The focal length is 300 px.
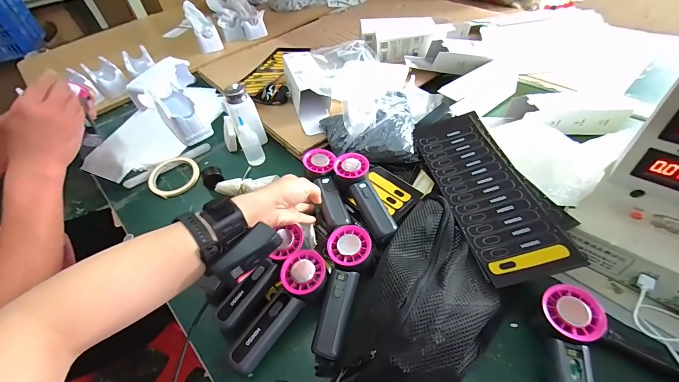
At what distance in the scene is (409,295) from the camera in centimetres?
33.8

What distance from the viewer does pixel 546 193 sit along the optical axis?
0.42 meters

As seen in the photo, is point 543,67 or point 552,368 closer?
point 552,368

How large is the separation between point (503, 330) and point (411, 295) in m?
0.14

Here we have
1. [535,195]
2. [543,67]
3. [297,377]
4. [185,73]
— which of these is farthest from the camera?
[185,73]

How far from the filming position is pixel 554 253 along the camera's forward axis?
0.36 m

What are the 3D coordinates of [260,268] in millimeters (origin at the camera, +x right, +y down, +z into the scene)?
(-106, 104, 409)

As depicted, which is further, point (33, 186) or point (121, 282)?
point (33, 186)

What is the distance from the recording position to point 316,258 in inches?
15.65

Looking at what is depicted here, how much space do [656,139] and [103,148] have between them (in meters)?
0.98

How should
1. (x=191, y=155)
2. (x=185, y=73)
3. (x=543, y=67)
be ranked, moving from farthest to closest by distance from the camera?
1. (x=185, y=73)
2. (x=543, y=67)
3. (x=191, y=155)

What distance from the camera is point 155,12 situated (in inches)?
50.01

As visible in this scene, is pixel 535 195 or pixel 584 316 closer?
pixel 584 316

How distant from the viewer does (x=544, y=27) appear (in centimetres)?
78.9

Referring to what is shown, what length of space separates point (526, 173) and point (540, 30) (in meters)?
0.56

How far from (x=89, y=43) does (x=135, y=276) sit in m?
1.35

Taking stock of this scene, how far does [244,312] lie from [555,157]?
1.623 ft

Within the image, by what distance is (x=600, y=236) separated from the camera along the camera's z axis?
1.219 ft

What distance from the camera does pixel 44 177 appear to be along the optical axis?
46.0 centimetres

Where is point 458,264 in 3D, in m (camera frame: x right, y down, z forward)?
(0.152, 0.093, 0.386)

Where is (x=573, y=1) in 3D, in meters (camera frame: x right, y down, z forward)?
(1.313, -1.060, 1.706)

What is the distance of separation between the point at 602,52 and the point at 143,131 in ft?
3.71

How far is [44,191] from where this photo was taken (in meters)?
0.46
